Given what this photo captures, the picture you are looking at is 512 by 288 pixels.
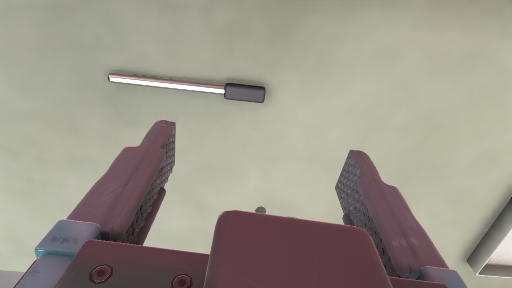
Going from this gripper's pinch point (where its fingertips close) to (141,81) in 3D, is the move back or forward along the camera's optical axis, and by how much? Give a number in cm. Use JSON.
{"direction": "forward", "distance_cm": 7.5}

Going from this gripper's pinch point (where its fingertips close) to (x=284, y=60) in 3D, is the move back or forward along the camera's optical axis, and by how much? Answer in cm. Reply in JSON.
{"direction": "forward", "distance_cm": 7.0}

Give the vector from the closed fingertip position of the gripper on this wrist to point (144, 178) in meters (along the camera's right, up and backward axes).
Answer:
(-0.045, -0.006, 0.052)

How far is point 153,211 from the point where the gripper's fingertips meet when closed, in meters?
0.063

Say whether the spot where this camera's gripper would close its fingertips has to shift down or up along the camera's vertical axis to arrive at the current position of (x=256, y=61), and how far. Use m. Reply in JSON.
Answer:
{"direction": "up", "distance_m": 0.074}

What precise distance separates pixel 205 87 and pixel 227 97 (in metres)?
0.020

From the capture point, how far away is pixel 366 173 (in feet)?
0.444

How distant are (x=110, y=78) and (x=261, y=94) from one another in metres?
0.126

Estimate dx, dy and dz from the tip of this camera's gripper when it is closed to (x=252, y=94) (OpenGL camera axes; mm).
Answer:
(-5, 49, -77)

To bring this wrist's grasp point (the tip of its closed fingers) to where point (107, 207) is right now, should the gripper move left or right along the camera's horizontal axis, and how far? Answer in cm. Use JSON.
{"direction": "left", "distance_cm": 5.0}

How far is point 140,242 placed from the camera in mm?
109

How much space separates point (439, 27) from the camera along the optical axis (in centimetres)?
21.3

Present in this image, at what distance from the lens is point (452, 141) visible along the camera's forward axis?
26.2cm

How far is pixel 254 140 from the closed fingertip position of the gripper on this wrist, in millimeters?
109

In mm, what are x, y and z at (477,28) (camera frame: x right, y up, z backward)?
(168, 87, -212)

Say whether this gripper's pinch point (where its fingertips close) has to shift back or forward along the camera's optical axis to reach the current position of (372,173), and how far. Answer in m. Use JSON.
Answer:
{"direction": "back", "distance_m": 0.023}

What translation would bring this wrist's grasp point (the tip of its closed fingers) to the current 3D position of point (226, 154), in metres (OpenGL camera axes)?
(-0.031, -0.003, -0.117)

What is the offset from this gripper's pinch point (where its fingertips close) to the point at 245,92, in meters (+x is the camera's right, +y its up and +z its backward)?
(-0.011, 0.050, -0.076)

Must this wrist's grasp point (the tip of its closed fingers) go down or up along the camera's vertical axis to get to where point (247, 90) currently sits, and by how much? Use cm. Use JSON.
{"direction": "up", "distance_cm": 5.2}
